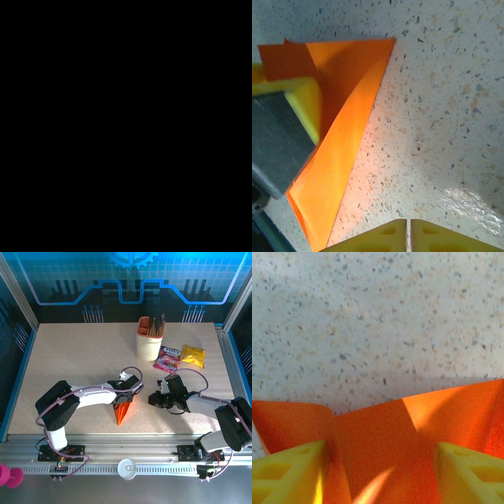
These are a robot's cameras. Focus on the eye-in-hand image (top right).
Prompt: Determine the axial distance between the fingertips and the plane at 346,135. Use inches. Format: JSON
Response: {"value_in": 3.2}

Prompt: To aim at the plane at 346,135, where should the TCP go, across and up or down (inches)? Format: JSON Count right and down as positive.
Response: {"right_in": -1.7, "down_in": -0.2}

